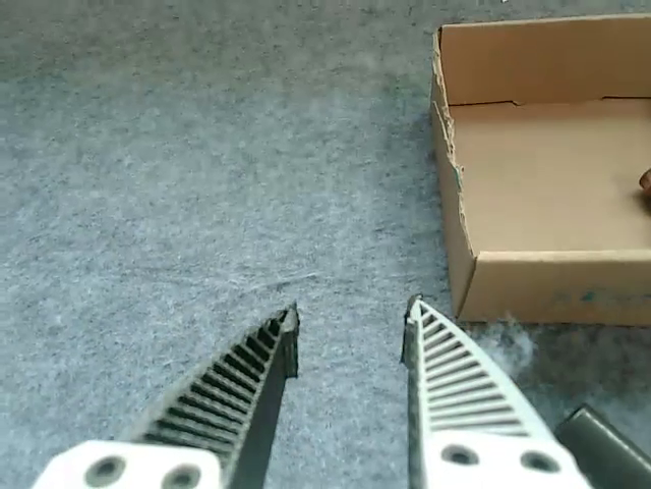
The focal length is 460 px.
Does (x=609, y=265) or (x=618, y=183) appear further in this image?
(x=618, y=183)

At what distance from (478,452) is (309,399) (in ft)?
0.412

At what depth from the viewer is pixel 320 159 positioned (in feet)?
0.900

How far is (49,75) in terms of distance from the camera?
37.2 centimetres

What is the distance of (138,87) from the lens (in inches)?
13.59

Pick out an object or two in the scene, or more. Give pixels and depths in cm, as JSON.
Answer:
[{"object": "grey carpet", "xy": [153, 153], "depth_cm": 29.8}]

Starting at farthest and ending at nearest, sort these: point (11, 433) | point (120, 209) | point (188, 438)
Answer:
point (120, 209), point (11, 433), point (188, 438)

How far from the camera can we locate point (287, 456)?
181 millimetres

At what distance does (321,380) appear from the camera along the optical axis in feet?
0.644

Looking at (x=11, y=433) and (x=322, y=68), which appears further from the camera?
(x=322, y=68)

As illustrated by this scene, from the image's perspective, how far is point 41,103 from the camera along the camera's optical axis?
1.150ft

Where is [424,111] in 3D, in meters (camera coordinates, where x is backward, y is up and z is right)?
(-0.288, 0.083, 0.062)

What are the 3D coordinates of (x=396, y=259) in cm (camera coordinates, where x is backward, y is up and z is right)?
(-22.7, -0.8, 3.5)

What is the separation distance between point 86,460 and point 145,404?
0.455 feet

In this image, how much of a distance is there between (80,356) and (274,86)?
21.0 centimetres

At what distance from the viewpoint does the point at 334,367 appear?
19.9 cm

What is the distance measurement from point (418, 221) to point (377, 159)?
5.1cm

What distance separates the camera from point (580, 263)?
0.513 feet
